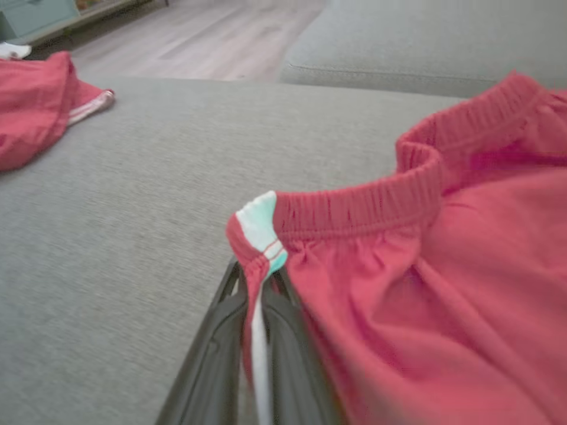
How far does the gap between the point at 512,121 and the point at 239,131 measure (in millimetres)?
157

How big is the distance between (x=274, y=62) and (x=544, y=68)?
1204mm

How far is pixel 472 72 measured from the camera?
389 millimetres

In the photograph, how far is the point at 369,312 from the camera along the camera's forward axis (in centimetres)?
10.1

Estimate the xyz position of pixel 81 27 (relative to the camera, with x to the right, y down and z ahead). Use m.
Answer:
(-1.547, -1.433, 2.156)

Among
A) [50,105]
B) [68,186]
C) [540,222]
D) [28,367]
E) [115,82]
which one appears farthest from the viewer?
[115,82]

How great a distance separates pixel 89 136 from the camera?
0.23m

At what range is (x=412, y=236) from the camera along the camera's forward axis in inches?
4.89

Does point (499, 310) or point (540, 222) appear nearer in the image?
point (499, 310)

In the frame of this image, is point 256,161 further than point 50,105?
No

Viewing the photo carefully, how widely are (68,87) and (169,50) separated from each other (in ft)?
5.56

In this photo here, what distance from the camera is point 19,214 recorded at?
166mm

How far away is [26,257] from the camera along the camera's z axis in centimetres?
14.1

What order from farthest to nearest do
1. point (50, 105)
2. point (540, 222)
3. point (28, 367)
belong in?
point (50, 105)
point (540, 222)
point (28, 367)

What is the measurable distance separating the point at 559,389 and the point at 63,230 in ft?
0.73

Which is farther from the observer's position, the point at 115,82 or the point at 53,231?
the point at 115,82

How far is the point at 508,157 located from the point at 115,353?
19.7 cm

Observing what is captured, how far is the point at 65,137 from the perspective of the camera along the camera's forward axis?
0.23 m

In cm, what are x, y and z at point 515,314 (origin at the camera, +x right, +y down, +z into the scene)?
(8.0, 3.5, 10.4)

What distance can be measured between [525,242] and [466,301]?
3.9 cm

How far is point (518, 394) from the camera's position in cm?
8.8

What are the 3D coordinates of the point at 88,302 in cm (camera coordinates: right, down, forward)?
(-8.9, 4.1, 12.1)

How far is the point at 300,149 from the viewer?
196 millimetres
